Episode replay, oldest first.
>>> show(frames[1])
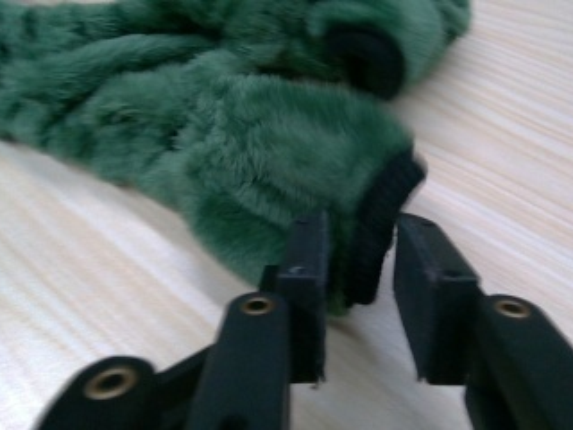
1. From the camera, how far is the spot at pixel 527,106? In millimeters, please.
186 millimeters.
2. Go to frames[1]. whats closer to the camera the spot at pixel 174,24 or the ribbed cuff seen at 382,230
The ribbed cuff seen at 382,230.
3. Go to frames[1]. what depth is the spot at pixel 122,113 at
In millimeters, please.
156 millimeters.
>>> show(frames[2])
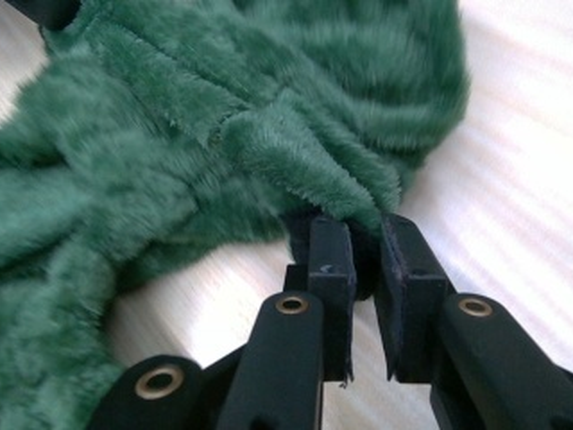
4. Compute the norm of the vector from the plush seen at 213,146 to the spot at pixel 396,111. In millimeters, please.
57 millimeters.
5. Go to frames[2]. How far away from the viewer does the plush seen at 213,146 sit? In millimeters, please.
106 millimeters.
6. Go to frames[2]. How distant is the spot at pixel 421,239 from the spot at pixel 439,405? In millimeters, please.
33 millimeters.
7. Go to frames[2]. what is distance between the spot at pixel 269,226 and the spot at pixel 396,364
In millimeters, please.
56 millimeters.
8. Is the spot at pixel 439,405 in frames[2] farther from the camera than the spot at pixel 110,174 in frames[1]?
No.
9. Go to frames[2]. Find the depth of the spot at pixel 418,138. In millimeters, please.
117 millimeters.
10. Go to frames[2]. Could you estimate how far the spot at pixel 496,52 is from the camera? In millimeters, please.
163 millimeters.
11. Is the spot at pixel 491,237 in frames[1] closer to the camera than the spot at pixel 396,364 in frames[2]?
No.
